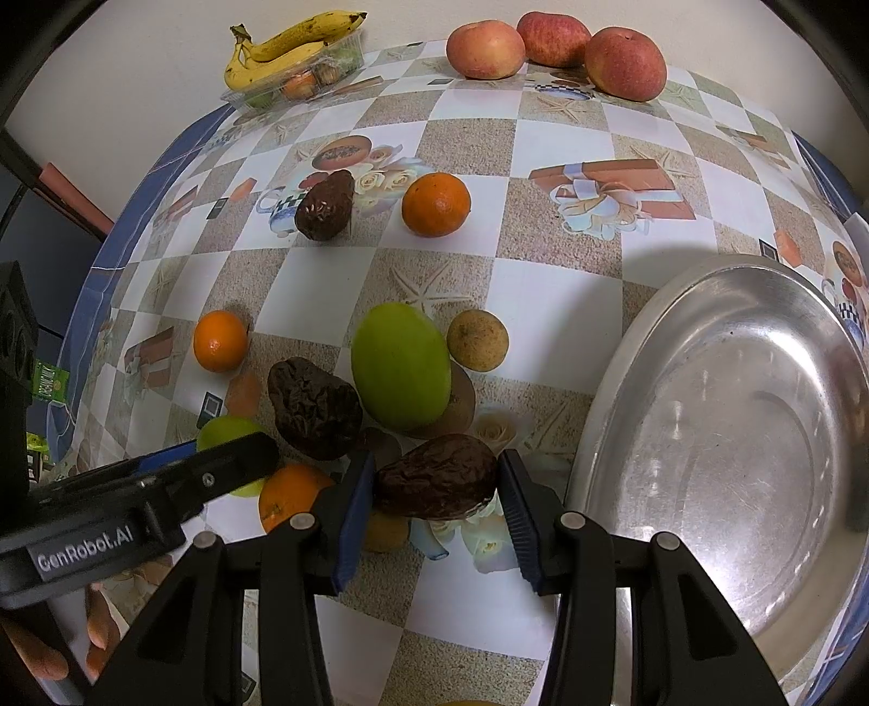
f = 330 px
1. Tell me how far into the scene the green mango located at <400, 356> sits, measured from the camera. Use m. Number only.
0.118
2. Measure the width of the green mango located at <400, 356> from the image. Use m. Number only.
0.037
